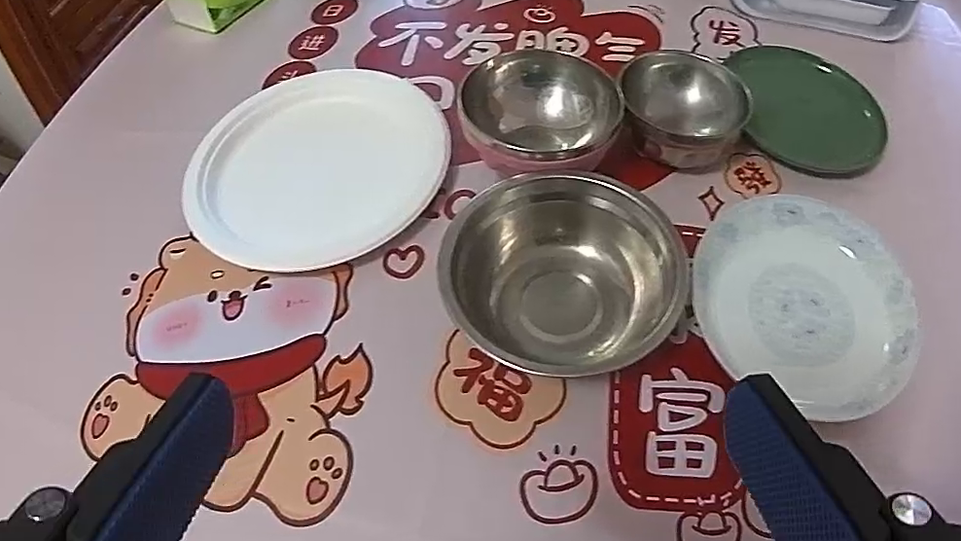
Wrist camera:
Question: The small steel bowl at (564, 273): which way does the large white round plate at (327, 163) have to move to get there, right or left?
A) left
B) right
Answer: B

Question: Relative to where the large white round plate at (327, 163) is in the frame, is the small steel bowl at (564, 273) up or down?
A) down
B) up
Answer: A

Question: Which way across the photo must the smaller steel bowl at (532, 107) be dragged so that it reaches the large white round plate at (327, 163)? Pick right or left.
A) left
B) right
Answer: A

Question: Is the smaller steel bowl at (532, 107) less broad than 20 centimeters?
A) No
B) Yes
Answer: B

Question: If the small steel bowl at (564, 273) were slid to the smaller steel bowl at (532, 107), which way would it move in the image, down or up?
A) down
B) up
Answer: B

